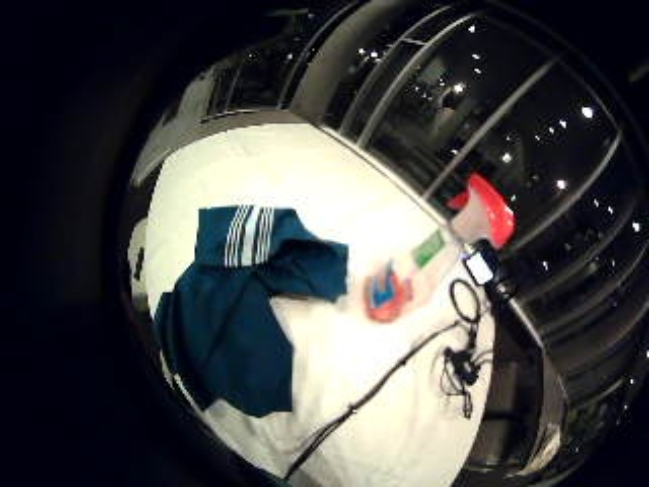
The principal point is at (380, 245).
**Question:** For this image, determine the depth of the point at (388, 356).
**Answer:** About 28.5 centimeters.

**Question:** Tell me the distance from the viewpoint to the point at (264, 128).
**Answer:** That's 44.3 centimeters.

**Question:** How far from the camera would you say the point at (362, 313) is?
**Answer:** Depth: 30.7 centimeters.

